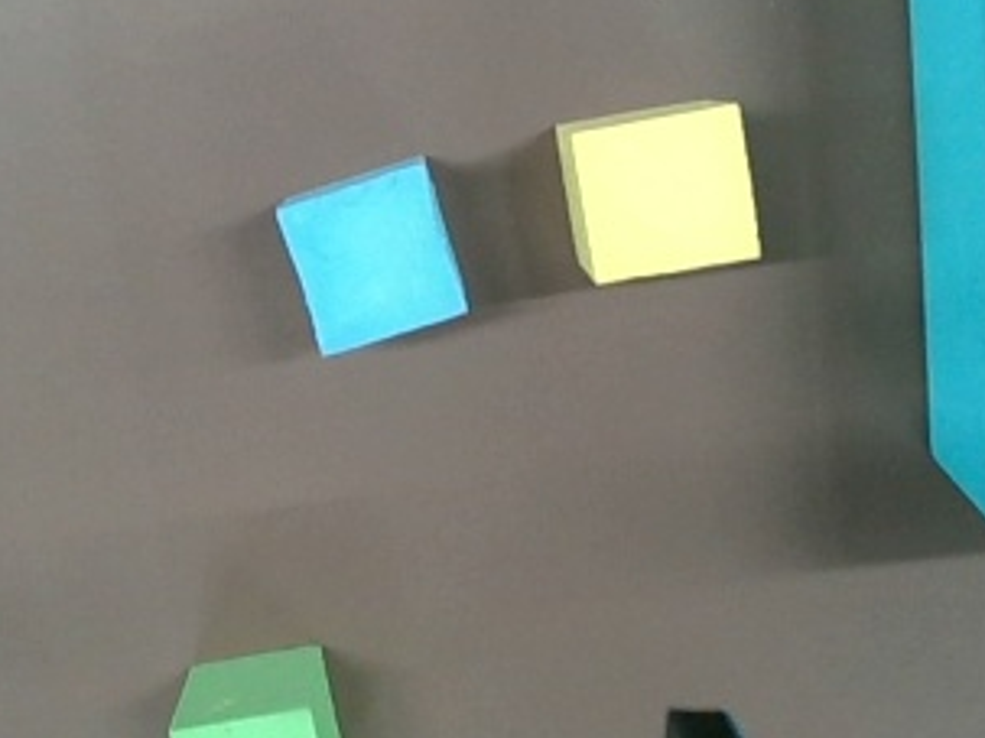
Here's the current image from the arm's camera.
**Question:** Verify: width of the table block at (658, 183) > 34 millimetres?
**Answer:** Yes

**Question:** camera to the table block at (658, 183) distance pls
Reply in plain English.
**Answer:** From the viewpoint of this photo, the table block at (658, 183) is 476 millimetres away.

